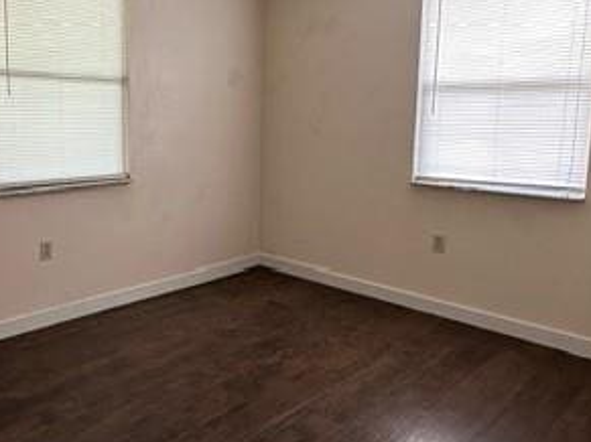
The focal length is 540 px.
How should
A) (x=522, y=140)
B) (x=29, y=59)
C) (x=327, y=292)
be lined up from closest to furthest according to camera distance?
(x=29, y=59) → (x=522, y=140) → (x=327, y=292)

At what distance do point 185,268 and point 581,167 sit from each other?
2.53m

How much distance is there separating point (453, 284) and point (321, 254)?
38.7 inches

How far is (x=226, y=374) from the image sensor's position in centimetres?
270

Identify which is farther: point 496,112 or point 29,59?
point 496,112

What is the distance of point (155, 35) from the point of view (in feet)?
11.2

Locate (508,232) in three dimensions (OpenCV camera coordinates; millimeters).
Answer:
(1176, 49, 3402)

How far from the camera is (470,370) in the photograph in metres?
2.97

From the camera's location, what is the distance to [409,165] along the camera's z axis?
3.68m

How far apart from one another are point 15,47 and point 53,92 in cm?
33

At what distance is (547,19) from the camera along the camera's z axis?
10.3ft

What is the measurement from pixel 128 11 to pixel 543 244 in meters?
2.80

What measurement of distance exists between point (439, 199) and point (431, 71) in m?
0.81

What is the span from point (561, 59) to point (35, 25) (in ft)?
9.36

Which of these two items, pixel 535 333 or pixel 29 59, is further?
pixel 535 333

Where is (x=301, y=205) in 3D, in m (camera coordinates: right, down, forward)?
(0.00, -0.13, 4.26)

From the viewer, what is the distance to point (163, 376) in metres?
2.62

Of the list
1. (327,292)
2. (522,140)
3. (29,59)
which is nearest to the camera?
(29,59)

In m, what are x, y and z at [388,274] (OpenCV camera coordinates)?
(0.59, 0.35, 3.89)

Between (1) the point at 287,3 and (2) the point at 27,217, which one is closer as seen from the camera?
(2) the point at 27,217

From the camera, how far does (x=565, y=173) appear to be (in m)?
3.19

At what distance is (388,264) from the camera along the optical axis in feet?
12.7

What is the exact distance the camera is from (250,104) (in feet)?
14.0
